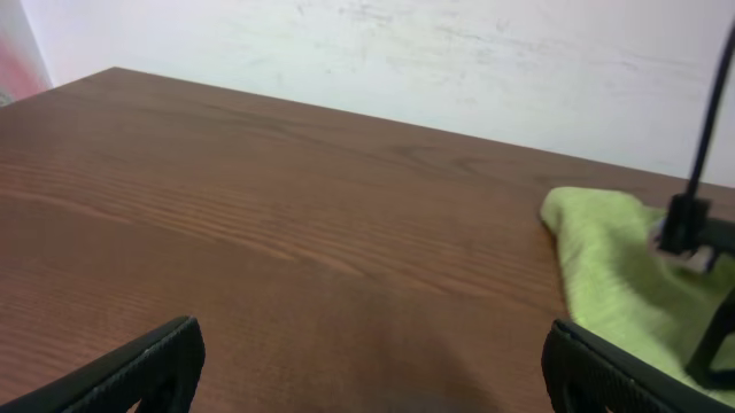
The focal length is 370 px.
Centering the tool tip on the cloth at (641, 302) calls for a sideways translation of 25.0 cm to the right.
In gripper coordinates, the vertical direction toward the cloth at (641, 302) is down.
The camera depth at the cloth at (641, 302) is 34.0 cm.
